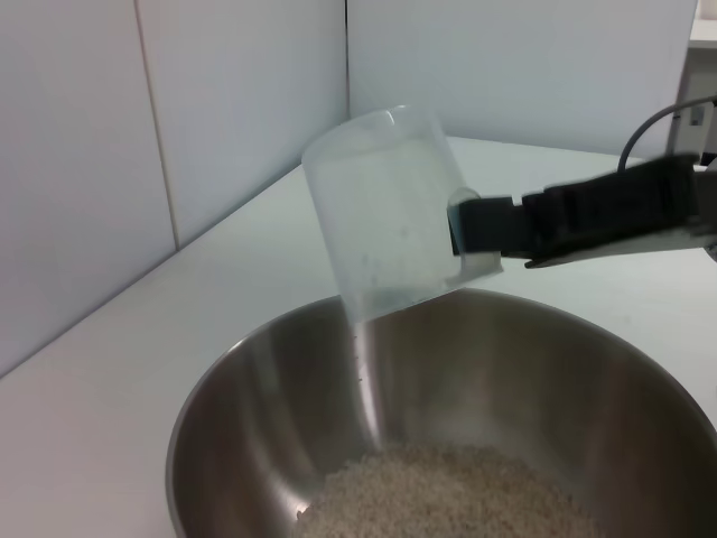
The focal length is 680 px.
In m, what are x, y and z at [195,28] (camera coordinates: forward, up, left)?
(0.577, 0.204, 0.130)

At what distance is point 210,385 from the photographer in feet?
1.033

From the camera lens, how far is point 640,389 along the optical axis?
12.73 inches

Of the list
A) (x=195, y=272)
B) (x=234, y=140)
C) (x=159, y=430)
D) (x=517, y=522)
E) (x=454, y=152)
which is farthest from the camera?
(x=454, y=152)

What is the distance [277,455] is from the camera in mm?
351

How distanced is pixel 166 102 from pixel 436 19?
396 millimetres

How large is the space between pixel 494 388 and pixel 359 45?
24.11 inches

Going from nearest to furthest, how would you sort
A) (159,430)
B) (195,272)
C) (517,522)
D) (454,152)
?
(517,522) → (159,430) → (195,272) → (454,152)

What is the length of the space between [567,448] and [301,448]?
138 mm

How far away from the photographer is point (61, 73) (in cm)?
45.5

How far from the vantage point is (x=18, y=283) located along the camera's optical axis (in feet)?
1.508

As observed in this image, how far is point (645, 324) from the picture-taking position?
0.493m

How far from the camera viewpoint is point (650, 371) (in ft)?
1.049

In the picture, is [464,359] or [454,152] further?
[454,152]

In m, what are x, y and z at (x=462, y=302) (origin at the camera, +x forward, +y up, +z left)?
(0.381, -0.017, -0.062)

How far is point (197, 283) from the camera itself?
0.563 metres

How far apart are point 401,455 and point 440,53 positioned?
0.592m

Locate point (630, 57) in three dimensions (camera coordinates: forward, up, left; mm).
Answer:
(755, 235, -306)

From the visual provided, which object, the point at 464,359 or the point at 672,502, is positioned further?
the point at 464,359

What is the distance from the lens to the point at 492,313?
37.6 cm

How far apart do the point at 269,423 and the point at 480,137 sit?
0.609 m

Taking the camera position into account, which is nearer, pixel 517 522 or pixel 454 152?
pixel 517 522

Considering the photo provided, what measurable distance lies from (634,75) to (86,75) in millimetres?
578
